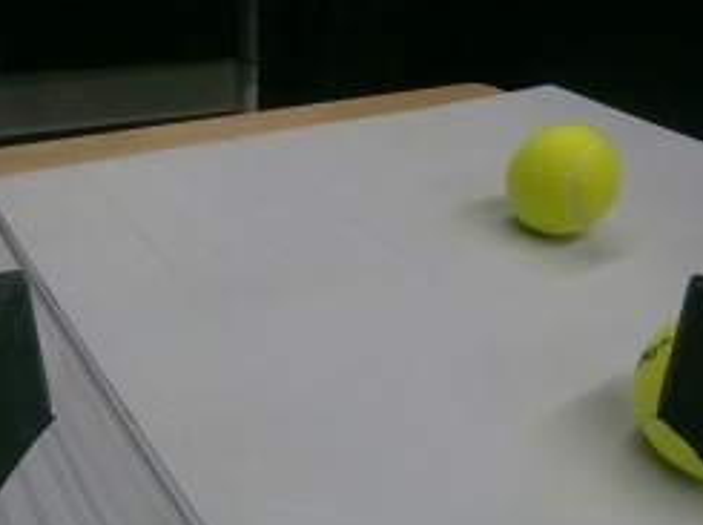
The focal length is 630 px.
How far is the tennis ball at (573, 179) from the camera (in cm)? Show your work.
Real span: about 6.4 cm
Edge pixels: (506, 179), (618, 179)
Span in the image = 618 - 506 = 112 px
Depth = focal length * real span / span in the image = 630 * 6.4 / 112 = 36.0 cm
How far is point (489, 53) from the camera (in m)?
1.194
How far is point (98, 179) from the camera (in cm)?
40.6
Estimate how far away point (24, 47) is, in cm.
143.2
